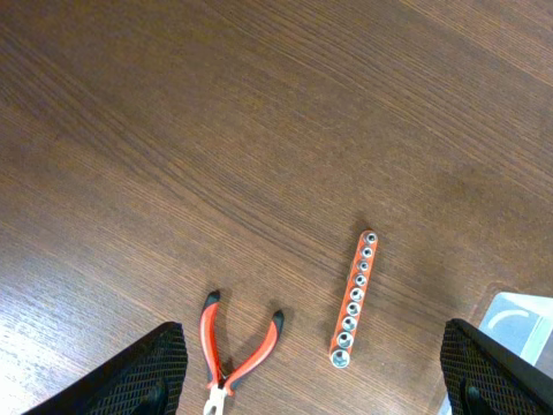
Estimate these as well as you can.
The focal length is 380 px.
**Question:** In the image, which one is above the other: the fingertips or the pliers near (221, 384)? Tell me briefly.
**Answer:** The fingertips appear above the pliers near (221, 384) in the image.

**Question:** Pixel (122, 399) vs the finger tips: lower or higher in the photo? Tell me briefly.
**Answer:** Pixel (122, 399) is lower in the photo.

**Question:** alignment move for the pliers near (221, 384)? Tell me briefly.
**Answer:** 0.082 m left and 0.208 m down, roughly.

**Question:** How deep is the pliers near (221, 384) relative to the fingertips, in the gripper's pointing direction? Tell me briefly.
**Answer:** About 0.153 m.

